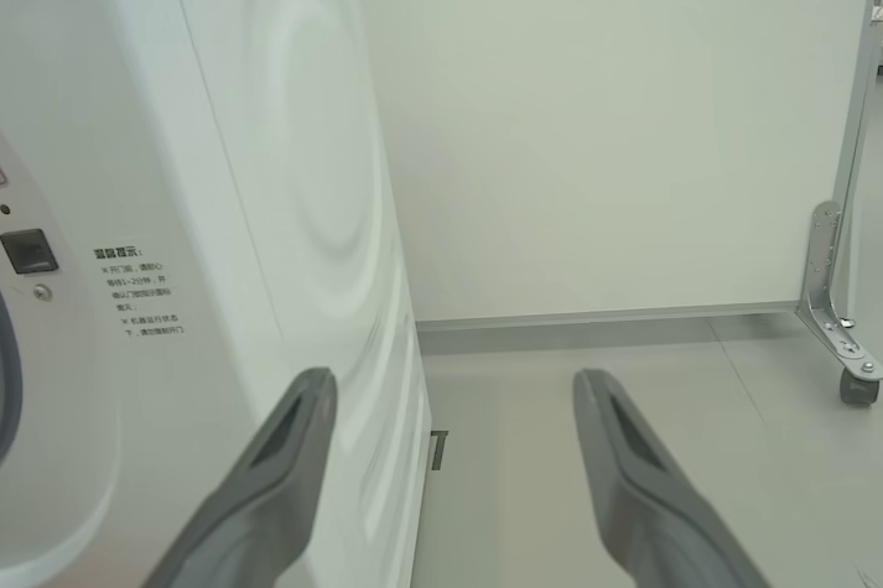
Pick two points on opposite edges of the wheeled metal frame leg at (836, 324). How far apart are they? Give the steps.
True span ≈ 26.5 cm
Opposite edges: (811, 230), (857, 403)
Span in the image = √((857 − 811)² + (403 − 230)²) = 179 px
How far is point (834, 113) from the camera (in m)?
0.802
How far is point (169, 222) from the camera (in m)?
0.269
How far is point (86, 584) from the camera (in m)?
0.410
